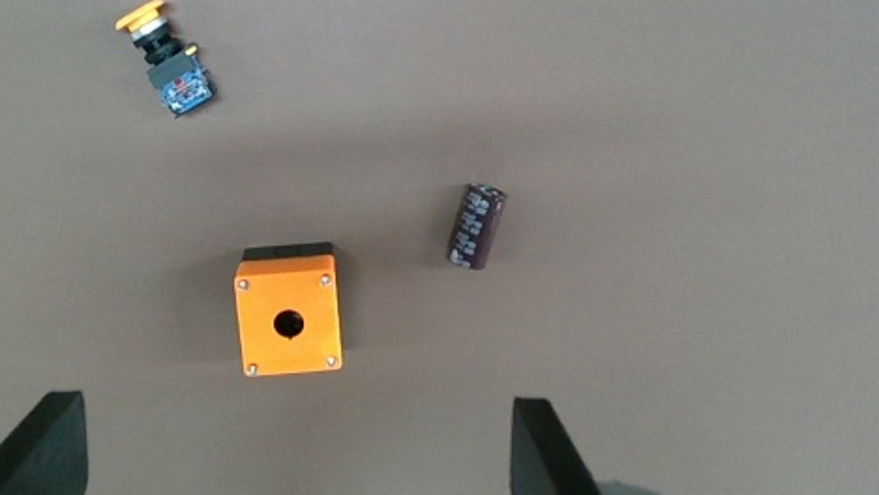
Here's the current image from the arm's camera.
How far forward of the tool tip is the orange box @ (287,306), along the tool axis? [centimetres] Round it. ~35 centimetres
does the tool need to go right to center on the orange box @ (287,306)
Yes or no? no
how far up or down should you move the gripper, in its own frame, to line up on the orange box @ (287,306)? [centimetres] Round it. down 9 centimetres
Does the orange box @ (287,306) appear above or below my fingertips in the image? above
